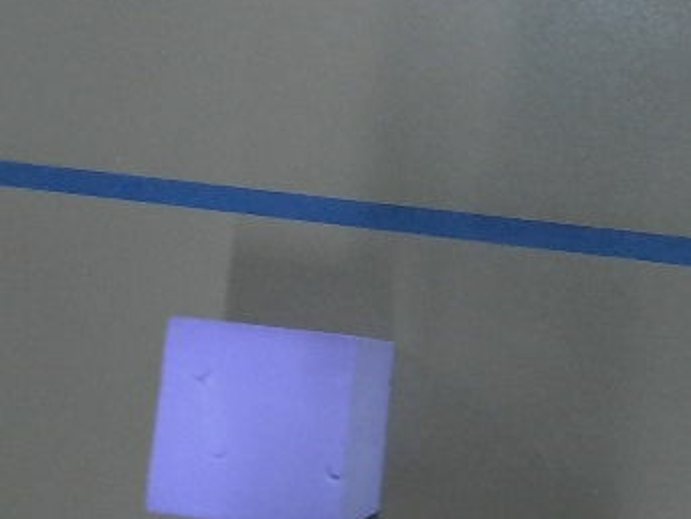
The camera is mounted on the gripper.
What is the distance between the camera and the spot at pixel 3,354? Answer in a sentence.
The spot at pixel 3,354 lies at roughly 38.0 cm from the camera.
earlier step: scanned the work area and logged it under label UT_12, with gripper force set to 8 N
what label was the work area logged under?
the work area was logged under UT_12.
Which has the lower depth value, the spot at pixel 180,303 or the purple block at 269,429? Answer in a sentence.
Checking the spot at pixel 180,303 against the purple block at 269,429, the one with less depth is the purple block at 269,429.
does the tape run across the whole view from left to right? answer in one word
yes
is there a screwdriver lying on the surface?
no, there isn't
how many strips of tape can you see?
just one
